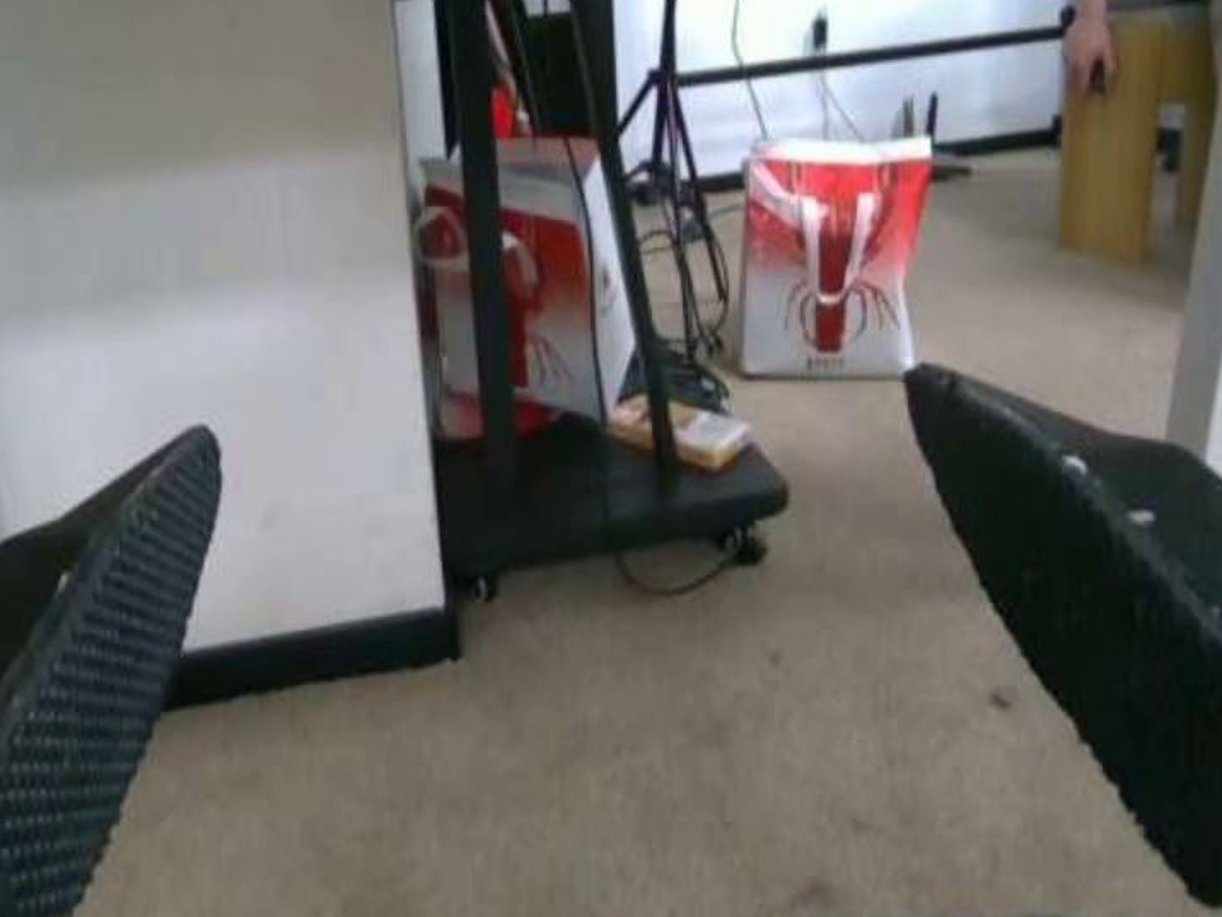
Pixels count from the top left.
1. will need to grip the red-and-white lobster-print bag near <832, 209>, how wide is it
0.26 meters
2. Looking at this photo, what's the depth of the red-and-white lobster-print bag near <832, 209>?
1.37 meters
